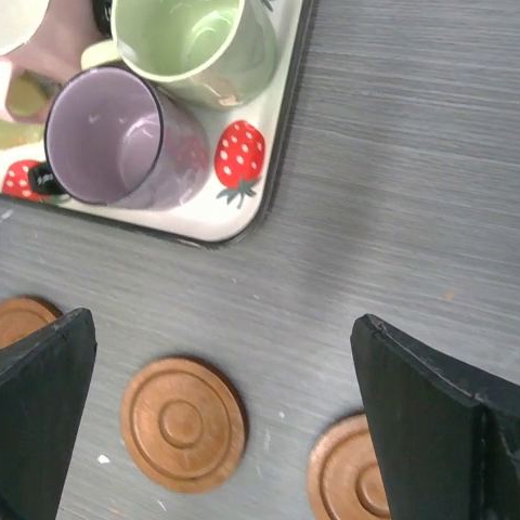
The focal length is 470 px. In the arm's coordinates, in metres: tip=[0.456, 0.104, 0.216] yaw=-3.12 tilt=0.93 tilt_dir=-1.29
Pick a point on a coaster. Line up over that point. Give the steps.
Coaster: at (181, 414)
Going straight down, the gripper lands at: (319, 293)
Error right in the picture ≈ -0.110 m
Error up in the picture ≈ -0.099 m
Picture right, in the arm's axes = (cos(yaw), sin(yaw)) = (cos(-3.12), sin(-3.12)) = (-1.000, -0.022)
Picture up, in the arm's axes = (-sin(yaw), cos(yaw)) = (0.022, -1.000)
Move = error right * picture right + error up * picture up = -0.110 * (-1.000, -0.022) + (-0.099) * (0.022, -1.000) = (0.108, 0.101) m
New position = tip + move = (0.456, 0.104) + (0.108, 0.101) = (0.564, 0.205) m
Distance to move = sqrt(0.108^2 + 0.101^2) = 0.148 m
Lined up to begin with (within 0.02 m)? 0.148 >= 0.02, so no
